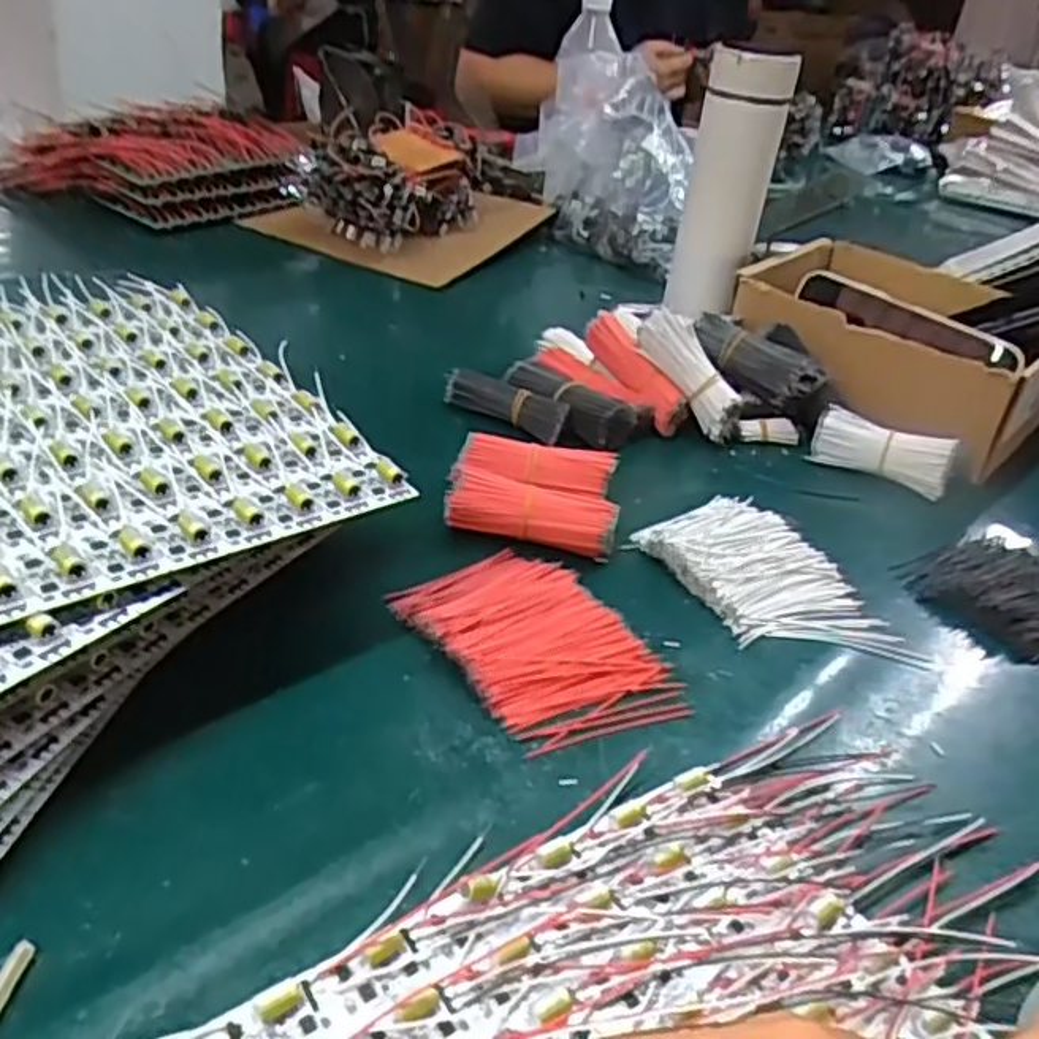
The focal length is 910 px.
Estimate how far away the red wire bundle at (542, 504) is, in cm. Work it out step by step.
Edge pixels: (450, 474), (619, 513)
Real size ≈ 10.0 cm
Size in pixels = sqrt((619 - 450)^2 + (513 - 474)^2) = 173 px
Distance from the camera = focal length * real size / size in pixels = 910 * 10.0 / 173 = 52.6 cm
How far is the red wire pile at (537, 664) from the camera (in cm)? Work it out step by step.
Edge pixels: (388, 598), (688, 711)
Real size ≈ 15.2 cm
Size in pixels = sqrt((688 - 388)^2 + (711 - 598)^2) = 321 px
Distance from the camera = focal length * real size / size in pixels = 910 * 15.2 / 321 = 43.1 cm
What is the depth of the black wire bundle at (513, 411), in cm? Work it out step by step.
Edge pixels: (446, 382), (563, 428)
Real size ≈ 8.6 cm
Size in pixels = sqrt((563 - 446)^2 + (428 - 382)^2) = 126 px
Distance from the camera = focal length * real size / size in pixels = 910 * 8.6 / 126 = 62.1 cm
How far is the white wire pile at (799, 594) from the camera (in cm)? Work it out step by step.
Edge pixels: (630, 537), (933, 667)
Real size ≈ 17.9 cm
Size in pixels = sqrt((933 - 630)^2 + (667 - 537)^2) = 330 px
Distance from the camera = focal length * real size / size in pixels = 910 * 17.9 / 330 = 49.4 cm
